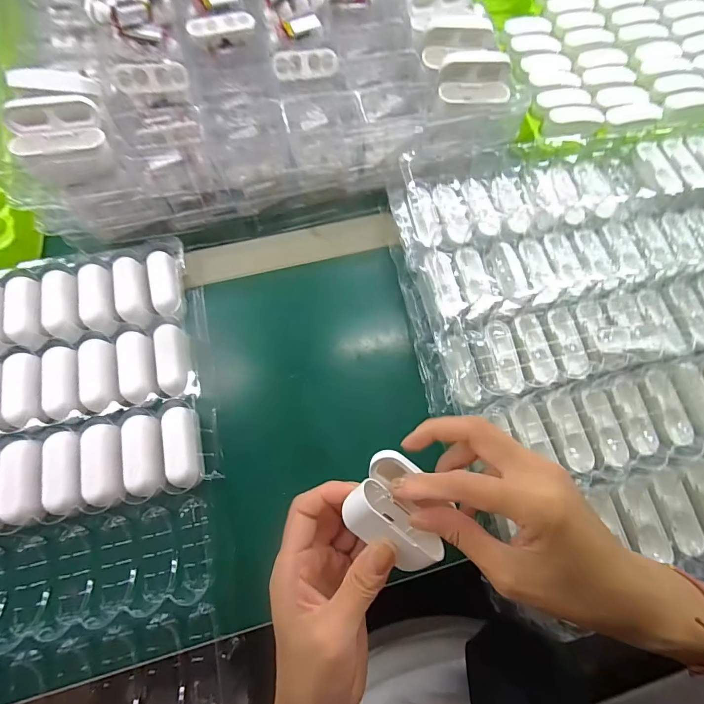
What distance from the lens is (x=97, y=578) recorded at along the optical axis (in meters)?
0.297

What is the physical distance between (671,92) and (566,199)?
226 mm

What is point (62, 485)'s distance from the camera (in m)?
0.297

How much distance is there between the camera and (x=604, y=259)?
0.368m

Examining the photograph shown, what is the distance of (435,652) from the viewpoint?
0.358 metres

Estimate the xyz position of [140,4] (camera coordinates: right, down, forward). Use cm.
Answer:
(-18.8, -31.0, 34.5)

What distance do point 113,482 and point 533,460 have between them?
0.982ft

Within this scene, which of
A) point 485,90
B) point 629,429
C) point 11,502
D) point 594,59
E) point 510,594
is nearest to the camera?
point 510,594

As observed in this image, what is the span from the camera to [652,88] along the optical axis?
458mm

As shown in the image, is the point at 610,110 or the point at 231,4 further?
the point at 610,110

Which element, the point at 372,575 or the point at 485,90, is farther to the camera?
the point at 485,90

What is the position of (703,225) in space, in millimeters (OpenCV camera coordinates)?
(355, -128, 391)

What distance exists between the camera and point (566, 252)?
1.218 feet

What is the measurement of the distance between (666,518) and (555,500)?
195 millimetres

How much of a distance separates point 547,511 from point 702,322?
297mm

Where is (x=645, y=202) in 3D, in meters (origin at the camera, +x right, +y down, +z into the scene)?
(0.290, -0.148, 0.383)

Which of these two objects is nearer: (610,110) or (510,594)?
(510,594)

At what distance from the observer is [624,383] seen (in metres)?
0.336

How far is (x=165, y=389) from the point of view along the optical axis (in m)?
0.323

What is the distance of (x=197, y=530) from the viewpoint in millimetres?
312

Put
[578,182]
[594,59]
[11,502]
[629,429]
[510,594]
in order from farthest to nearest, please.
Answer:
1. [594,59]
2. [578,182]
3. [629,429]
4. [11,502]
5. [510,594]

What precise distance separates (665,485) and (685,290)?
0.183 meters

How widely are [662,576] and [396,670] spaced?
0.253 meters
